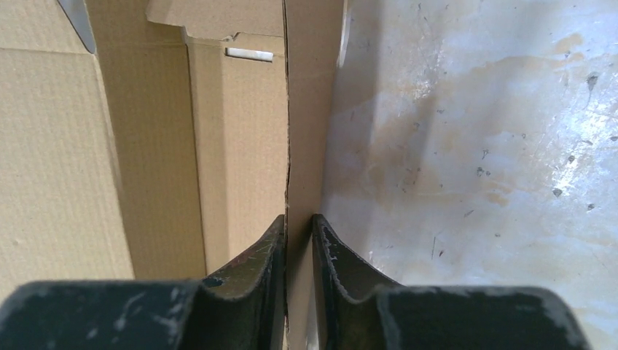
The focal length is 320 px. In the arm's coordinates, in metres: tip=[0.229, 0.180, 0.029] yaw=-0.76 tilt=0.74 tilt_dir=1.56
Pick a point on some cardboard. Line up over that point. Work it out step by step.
Cardboard: at (260, 100)
Spot straight below the gripper: (300, 220)
Error right in the picture ≈ -0.031 m
Error up in the picture ≈ 0.052 m
Picture right, in the arm's axes = (cos(yaw), sin(yaw)) = (cos(-0.76), sin(-0.76)) = (0.725, -0.689)
Picture up, in the arm's axes = (-sin(yaw), cos(yaw)) = (0.689, 0.725)
Move = error right × picture right + error up × picture up = -0.031 × (0.725, -0.689) + 0.052 × (0.689, 0.725) = (0.013, 0.059) m
New position = tip + move = (0.229, 0.180) + (0.013, 0.059) = (0.242, 0.239) m
Length of the move = √(0.013² + 0.059²) = 0.060 m
Lined up before moving (within 0.02 m)? 0.060 ≥ 0.02, so no
